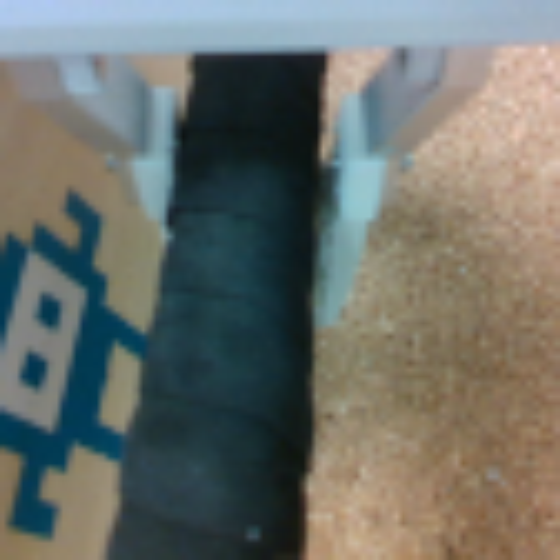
Do you think the surface at (36, 410) or the surface at (363, 303) is closer to the camera?
the surface at (36, 410)
For the surface at (403, 283) and the surface at (116, 363), whose distance to the camera is larger?
the surface at (403, 283)
Tell me the distance between the camera and the surface at (476, 196).
10.8 in
does the camera sit more than 5 in from the surface at (403, 503)
(Y/N)
Y
